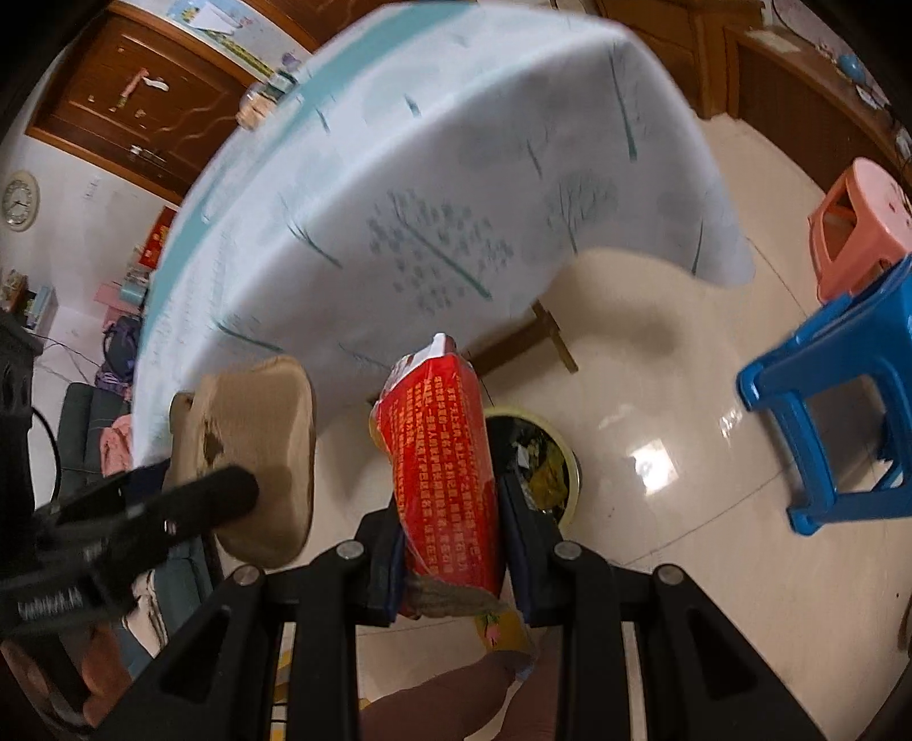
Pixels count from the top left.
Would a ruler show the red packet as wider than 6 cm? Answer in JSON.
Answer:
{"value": false}
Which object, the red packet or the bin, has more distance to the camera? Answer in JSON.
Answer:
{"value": "bin"}
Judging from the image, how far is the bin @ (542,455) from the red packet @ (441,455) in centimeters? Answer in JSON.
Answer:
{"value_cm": 54.0}
